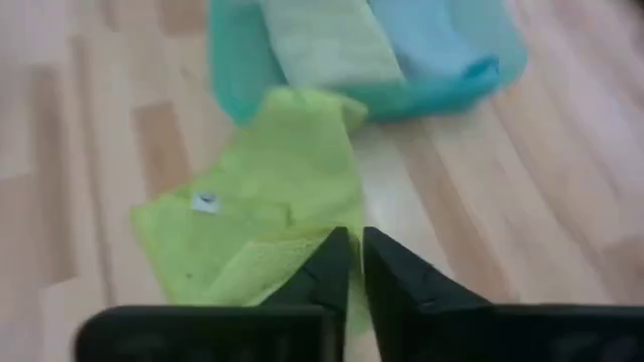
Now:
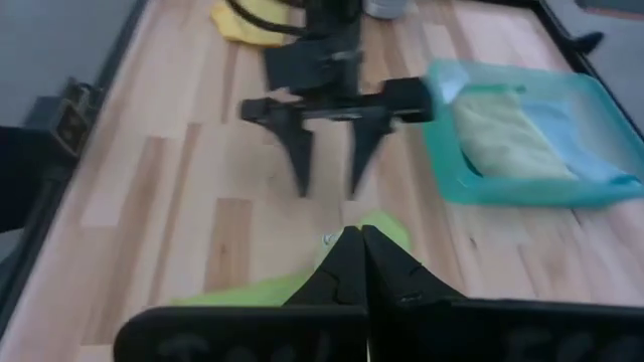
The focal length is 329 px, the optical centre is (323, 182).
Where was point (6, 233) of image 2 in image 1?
out of view
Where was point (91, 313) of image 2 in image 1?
[38, 260]
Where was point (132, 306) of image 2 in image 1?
[79, 240]
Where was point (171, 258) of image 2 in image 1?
[103, 185]
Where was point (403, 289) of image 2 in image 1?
on the gripper
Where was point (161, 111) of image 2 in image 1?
[30, 37]
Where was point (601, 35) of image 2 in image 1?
out of view
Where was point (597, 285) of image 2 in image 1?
[551, 77]
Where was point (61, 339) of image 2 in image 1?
[18, 291]
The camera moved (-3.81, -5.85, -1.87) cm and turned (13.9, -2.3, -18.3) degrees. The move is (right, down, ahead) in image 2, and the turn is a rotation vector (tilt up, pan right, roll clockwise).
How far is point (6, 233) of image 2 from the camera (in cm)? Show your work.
Match in image 1: out of view, so can't triangulate
Depth: about 28.8 cm
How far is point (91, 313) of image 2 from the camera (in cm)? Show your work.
Match in image 1: (38, 260)
Lens distortion: small
Without the rotation = (38, 260) rotated by (-13.9, 2.3, 18.3) degrees = (23, 247)
Shift in x = 23 - 91 = -68 px
Pixels from centre = 23 - 323 = -300 px
Depth = (focal length * move right - pixels from centre * move ahead) / shift = (329 * (-3.81) - (-300) * (-1.87)) / (-68) = (-1253.49 - 561) / (-68) = -1814.49 / (-68) = 26.7 cm
